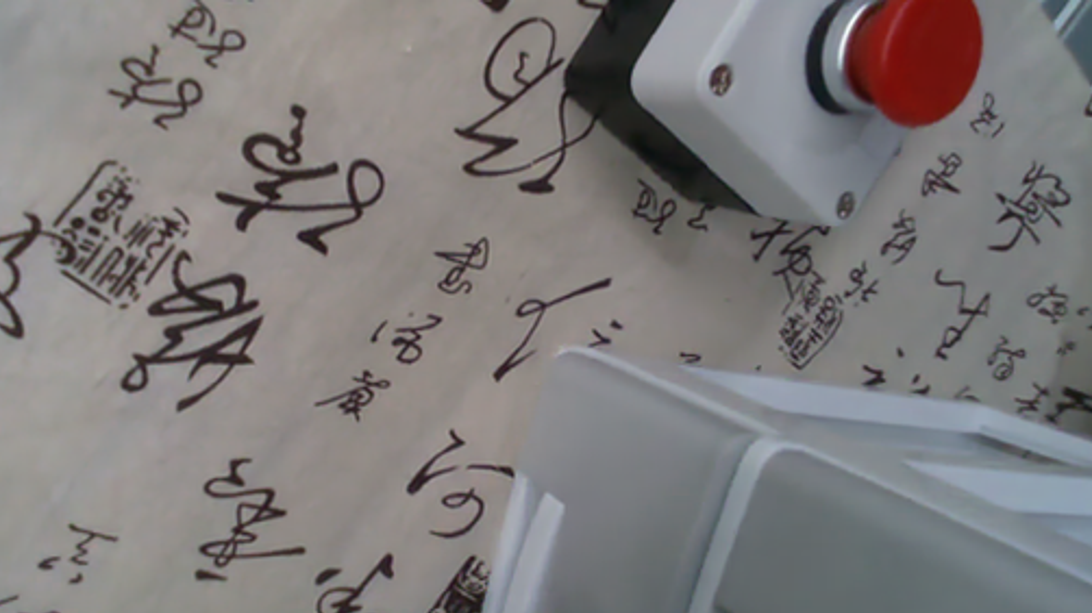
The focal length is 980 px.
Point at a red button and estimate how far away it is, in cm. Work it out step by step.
Pixel: (914, 42)
Endpoints: (849, 63), (979, 63)
Size in the image = 979 - 849 = 130 px
Actual size ~ 3.1 cm
Distance = focal length * actual size / size in the image = 980 * 3.1 / 130 = 23.4 cm
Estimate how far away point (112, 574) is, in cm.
26.8
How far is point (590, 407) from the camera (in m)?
0.286
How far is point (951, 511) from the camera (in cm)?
19.0
